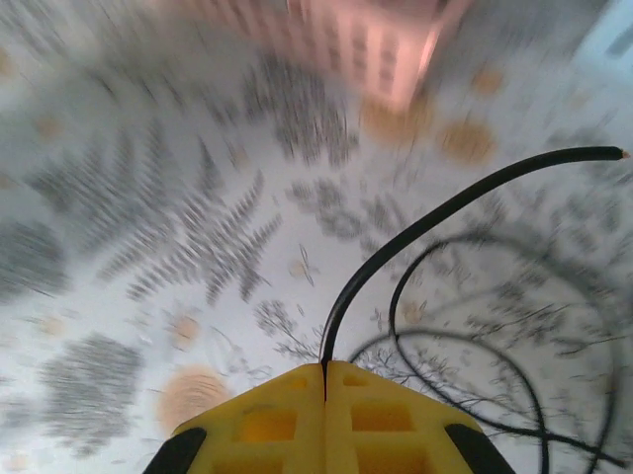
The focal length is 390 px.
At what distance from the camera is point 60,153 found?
9.17 inches

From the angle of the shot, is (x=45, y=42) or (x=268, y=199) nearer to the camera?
(x=268, y=199)

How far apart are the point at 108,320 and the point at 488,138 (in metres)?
0.23

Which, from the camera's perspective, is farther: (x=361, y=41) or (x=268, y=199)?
(x=268, y=199)

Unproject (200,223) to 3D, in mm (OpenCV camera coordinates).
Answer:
(-67, -7, 217)

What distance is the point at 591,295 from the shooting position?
191 millimetres

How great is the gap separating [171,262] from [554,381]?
20.6cm

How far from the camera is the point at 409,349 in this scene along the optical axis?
0.20 metres

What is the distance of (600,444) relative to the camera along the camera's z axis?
0.588 ft

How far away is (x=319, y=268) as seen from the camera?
0.21m

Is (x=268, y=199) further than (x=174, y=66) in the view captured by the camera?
No

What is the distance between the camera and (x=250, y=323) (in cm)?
20.4

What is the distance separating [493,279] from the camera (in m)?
0.20

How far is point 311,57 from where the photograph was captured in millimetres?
210

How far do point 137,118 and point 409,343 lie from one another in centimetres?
20.3

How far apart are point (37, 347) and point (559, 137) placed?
1.015 feet

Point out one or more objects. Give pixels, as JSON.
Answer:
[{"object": "loose black cable", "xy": [465, 197]}]

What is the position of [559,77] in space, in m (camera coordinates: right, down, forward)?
(0.133, -0.089, 0.212)
